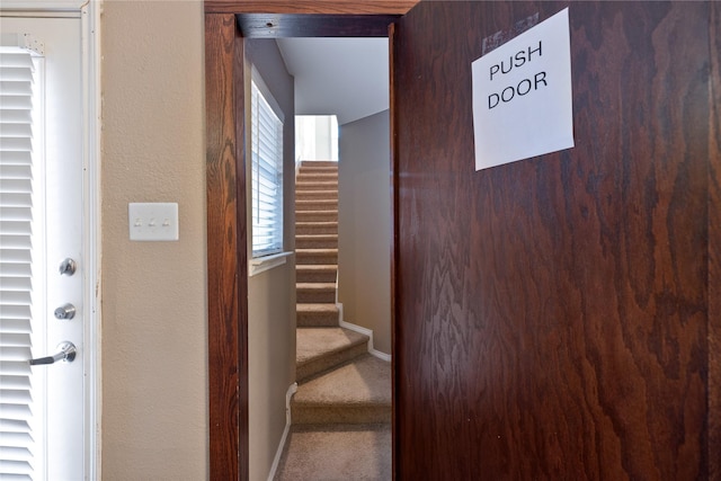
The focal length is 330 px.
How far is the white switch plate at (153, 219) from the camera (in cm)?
103.3
